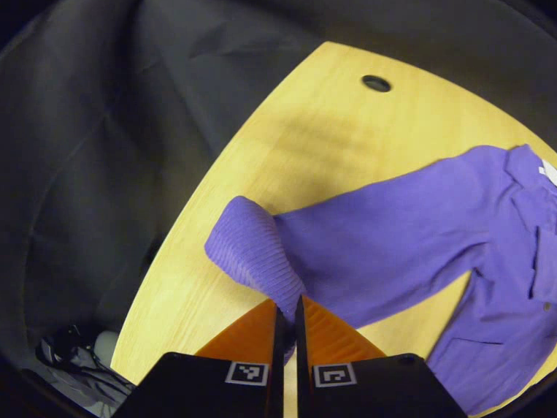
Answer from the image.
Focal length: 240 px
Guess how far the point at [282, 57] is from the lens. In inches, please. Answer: 18.8 in
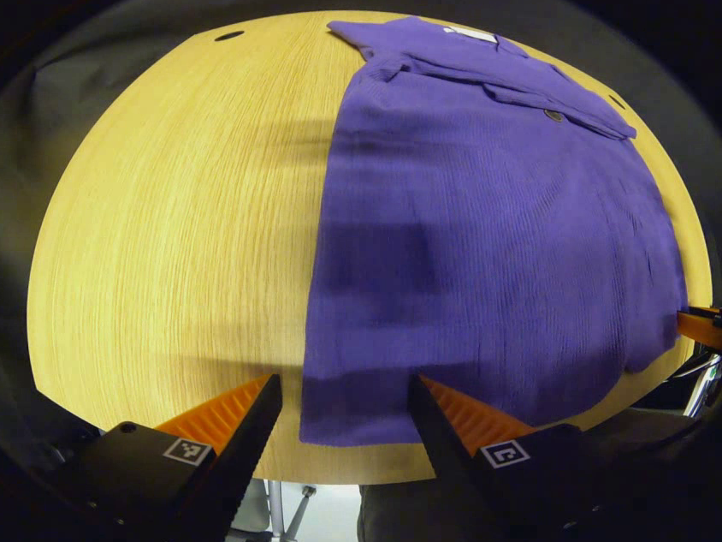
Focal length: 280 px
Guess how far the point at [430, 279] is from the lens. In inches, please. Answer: 5.9 in
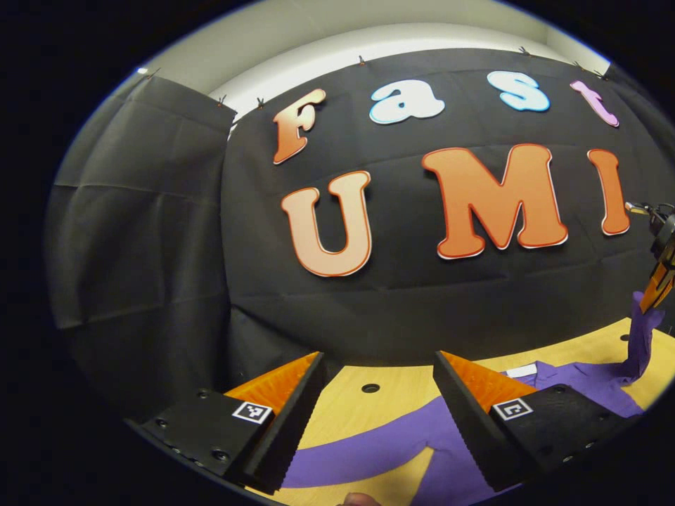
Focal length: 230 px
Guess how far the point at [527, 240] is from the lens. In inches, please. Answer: 16.8 in
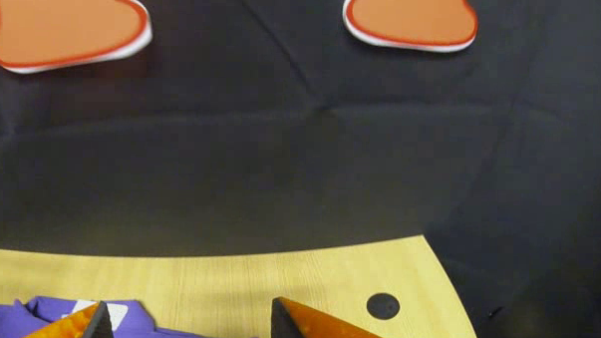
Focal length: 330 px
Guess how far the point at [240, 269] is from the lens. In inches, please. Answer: 18.7 in
